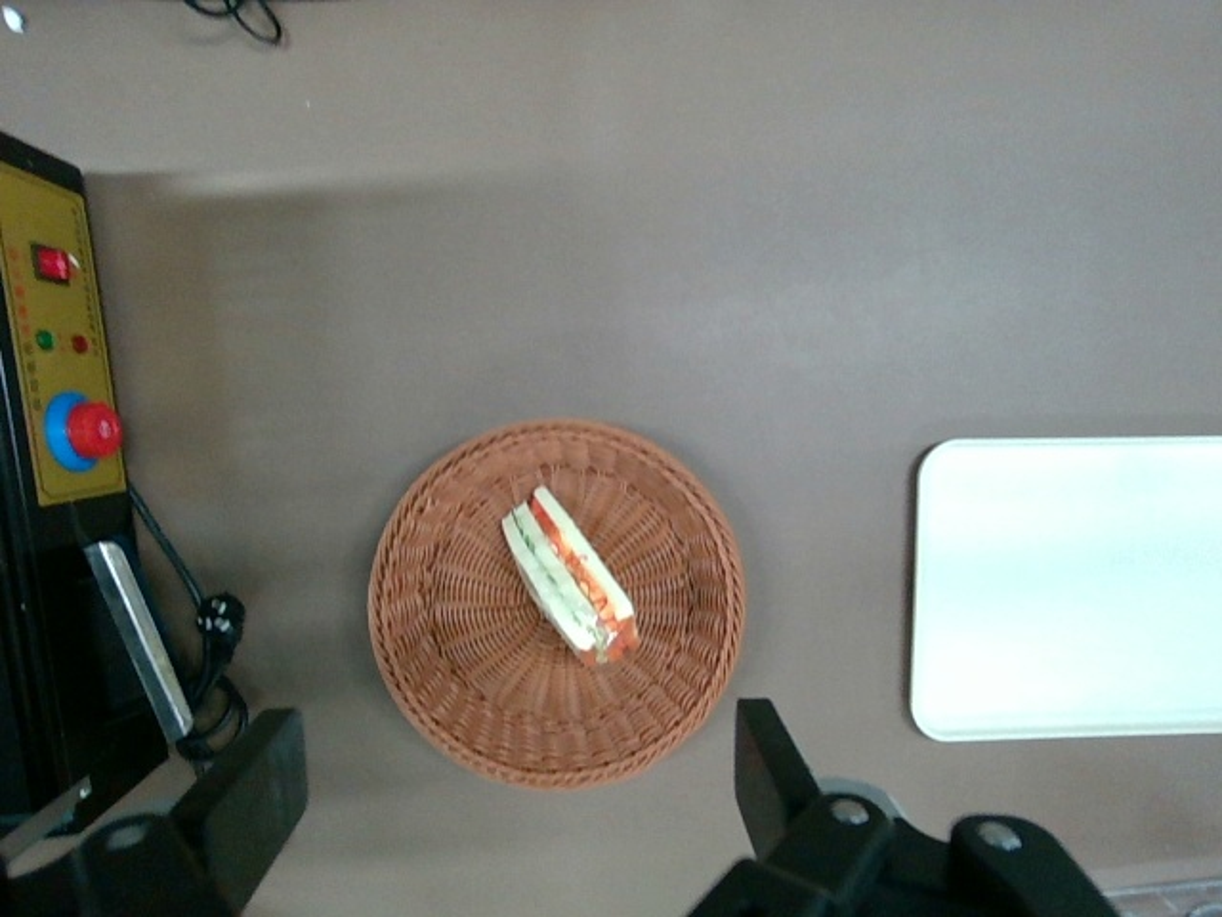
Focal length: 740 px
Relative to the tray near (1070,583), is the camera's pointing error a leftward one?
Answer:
yes
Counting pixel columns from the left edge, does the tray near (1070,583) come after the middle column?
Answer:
yes
